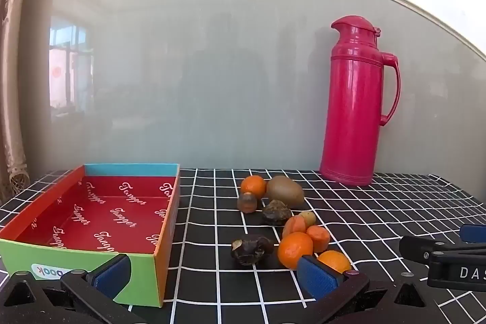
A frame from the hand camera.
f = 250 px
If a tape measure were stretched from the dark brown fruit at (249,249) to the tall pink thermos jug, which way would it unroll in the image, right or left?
right
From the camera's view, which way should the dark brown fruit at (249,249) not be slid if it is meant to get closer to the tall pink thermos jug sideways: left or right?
left
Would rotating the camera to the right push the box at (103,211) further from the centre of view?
yes
